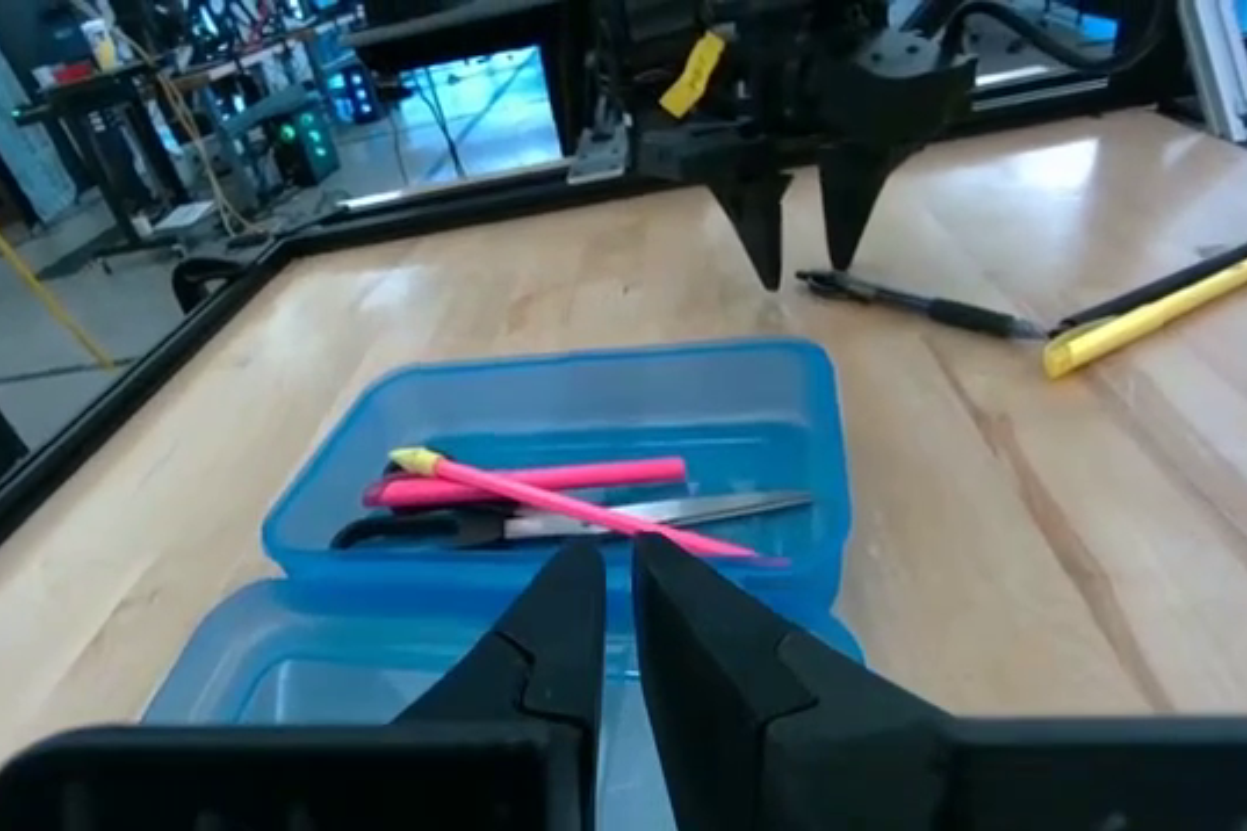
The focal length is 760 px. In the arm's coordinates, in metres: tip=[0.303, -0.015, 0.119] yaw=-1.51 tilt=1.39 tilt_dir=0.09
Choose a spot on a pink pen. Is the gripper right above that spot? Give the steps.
Pink pen: at (416, 460)
Spot straight below the gripper: below the picture
Offset right in the picture ≈ -0.082 m
Offset up in the picture ≈ 0.189 m
Picture right, in the arm's axes = (cos(yaw), sin(yaw)) = (cos(-1.51), sin(-1.51)) = (0.061, -0.998)
Picture up, in the arm's axes = (-sin(yaw), cos(yaw)) = (0.998, 0.061)
Move = offset right × picture right + offset up × picture up = -0.082 × (0.061, -0.998) + 0.189 × (0.998, 0.061) = (0.184, 0.093) m
Goal = tip + move = (0.303, -0.015) + (0.184, 0.093) = (0.487, 0.078) m
Length of the move = √(0.184² + 0.093²) = 0.206 m
Lined up (within 0.02 m)? 0.206 ≥ 0.02, so no
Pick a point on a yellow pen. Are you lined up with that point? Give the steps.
Yellow pen: at (1106, 335)
Spot straight below the gripper: below the picture
Offset right in the picture ≈ 0.222 m
Offset up in the picture ≈ 0.215 m
Picture right, in the arm's axes = (cos(yaw), sin(yaw)) = (cos(-1.51), sin(-1.51)) = (0.061, -0.998)
Picture up, in the arm's axes = (-sin(yaw), cos(yaw)) = (0.998, 0.061)
Move = offset right × picture right + offset up × picture up = 0.222 × (0.061, -0.998) + 0.215 × (0.998, 0.061) = (0.228, -0.208) m
Goal = tip + move = (0.303, -0.015) + (0.228, -0.208) = (0.531, -0.223) m
Length of the move = √(0.228² + (-0.208)²) = 0.309 m
Lined up (within 0.02 m)? 0.309 ≥ 0.02, so no
